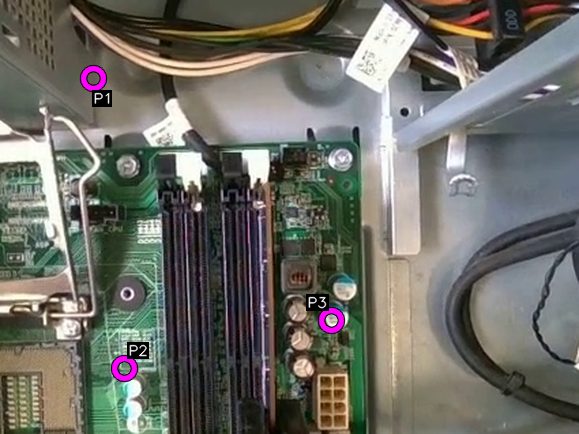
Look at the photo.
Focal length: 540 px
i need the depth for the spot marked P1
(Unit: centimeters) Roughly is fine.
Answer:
19 centimetres, roughly.
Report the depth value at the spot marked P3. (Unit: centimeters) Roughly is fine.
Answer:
That's 18 centimetres.
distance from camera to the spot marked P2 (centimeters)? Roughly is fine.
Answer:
Around 18 centimetres.
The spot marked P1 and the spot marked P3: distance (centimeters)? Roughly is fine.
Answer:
The distance is about 12 centimetres.
